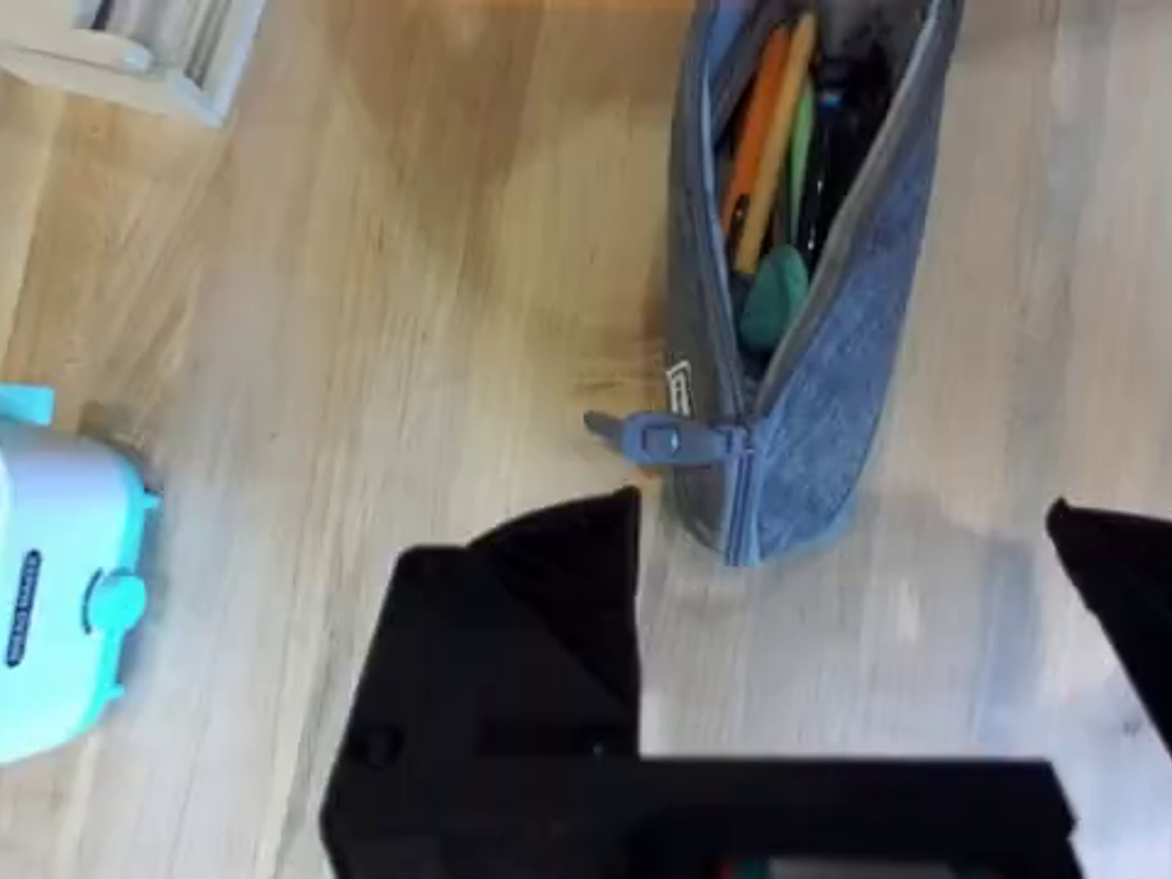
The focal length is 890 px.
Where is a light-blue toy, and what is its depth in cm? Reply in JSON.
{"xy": [25, 589], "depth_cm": 32.7}
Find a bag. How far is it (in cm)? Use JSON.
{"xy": [763, 430], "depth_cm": 28.9}
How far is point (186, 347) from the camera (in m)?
0.41
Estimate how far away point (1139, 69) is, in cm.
38.1
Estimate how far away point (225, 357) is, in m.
0.41
